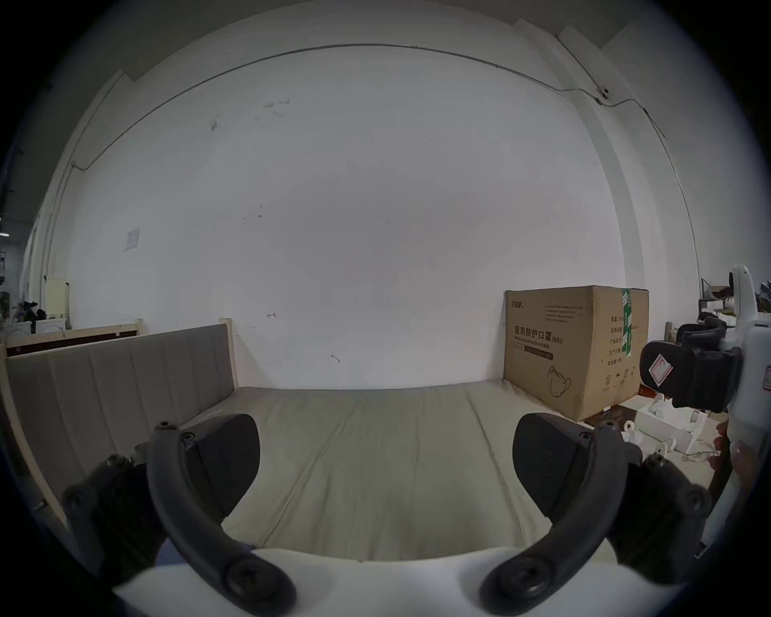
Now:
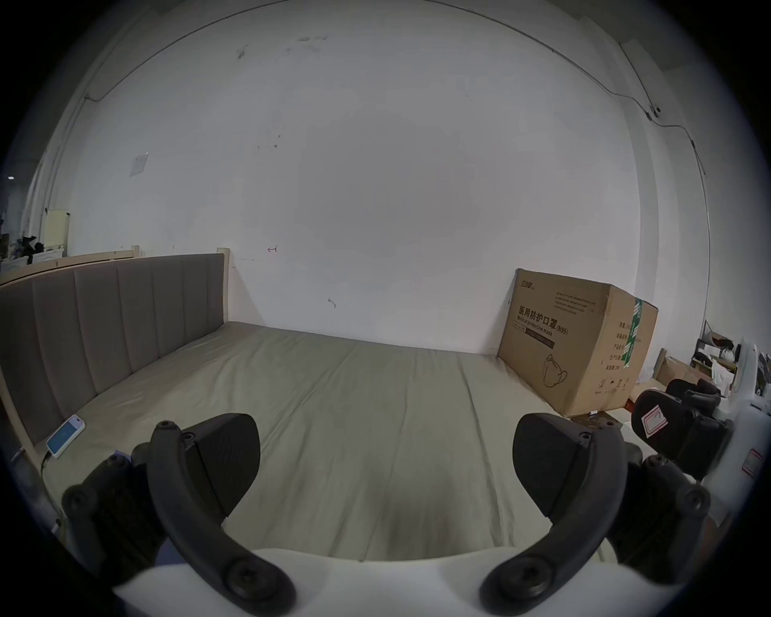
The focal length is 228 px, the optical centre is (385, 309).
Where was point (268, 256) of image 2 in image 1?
[268, 321]
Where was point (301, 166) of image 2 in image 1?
[286, 233]
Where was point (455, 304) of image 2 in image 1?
[452, 338]
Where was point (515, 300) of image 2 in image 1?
[509, 322]
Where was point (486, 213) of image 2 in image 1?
[464, 245]
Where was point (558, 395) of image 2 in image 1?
[566, 402]
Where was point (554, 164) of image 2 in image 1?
[519, 181]
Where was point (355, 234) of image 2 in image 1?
[346, 290]
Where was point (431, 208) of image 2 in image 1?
[412, 253]
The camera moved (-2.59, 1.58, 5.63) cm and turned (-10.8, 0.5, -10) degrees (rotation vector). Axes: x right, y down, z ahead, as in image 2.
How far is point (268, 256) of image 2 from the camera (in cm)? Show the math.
Match in image 1: (268, 321)
Lens distortion: too large to triangulate
Depth ≈ 101.3 cm
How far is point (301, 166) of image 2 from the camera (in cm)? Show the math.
Match in image 1: (286, 233)
Lens distortion: too large to triangulate
Depth ≈ 92.3 cm
